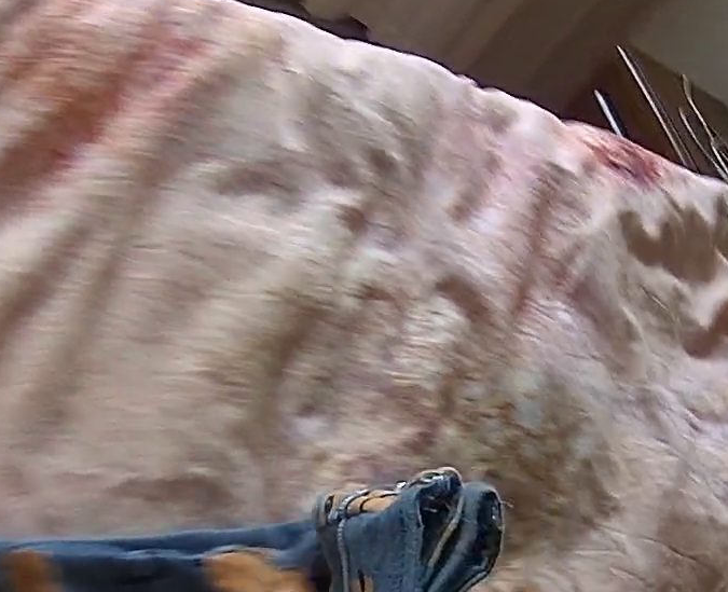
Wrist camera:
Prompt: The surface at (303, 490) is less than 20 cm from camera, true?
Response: nope

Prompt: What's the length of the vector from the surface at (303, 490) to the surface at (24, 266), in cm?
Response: Somewhere around 13.9 cm.

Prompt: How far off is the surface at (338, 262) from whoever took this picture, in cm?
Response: The depth is 36.8 cm.

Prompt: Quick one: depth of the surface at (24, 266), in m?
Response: Somewhere near 0.282 m.

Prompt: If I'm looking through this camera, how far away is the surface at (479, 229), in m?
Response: It's about 0.429 m away.

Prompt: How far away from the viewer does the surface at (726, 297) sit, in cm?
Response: It's roughly 51.5 cm from the lens.

